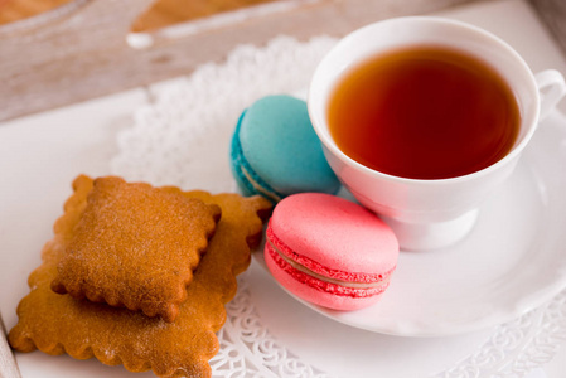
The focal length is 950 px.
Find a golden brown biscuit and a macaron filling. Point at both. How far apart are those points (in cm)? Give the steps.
Golden brown biscuit: pixel (135, 247), depth ≈ 32.6 cm
Macaron filling: pixel (324, 272), depth ≈ 31.6 cm
Gap across the image ≈ 6.5 cm
Depth gap = 32.6 - 31.6 = 1.0 cm
Total distance = sqrt(gap across the image^2 + depth gap^2) = sqrt(6.5^2 + 1.0^2) = 6.6 cm
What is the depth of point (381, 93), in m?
0.36
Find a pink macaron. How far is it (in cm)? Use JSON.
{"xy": [330, 251], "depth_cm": 31.4}
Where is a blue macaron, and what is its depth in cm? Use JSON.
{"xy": [279, 150], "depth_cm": 35.1}
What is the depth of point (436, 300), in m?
0.34
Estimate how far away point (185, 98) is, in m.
0.41
